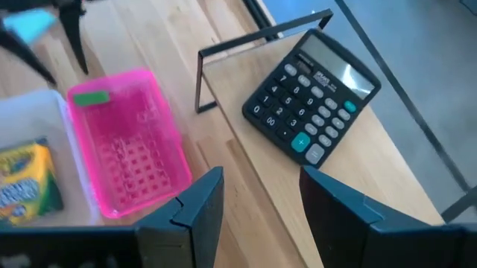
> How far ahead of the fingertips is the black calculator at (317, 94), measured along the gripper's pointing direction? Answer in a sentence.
For the fingertips to be even with the black calculator at (317, 94), the arm must advance 0.199m.
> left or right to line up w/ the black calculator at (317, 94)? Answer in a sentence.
To reach the black calculator at (317, 94), the hand has to go right.
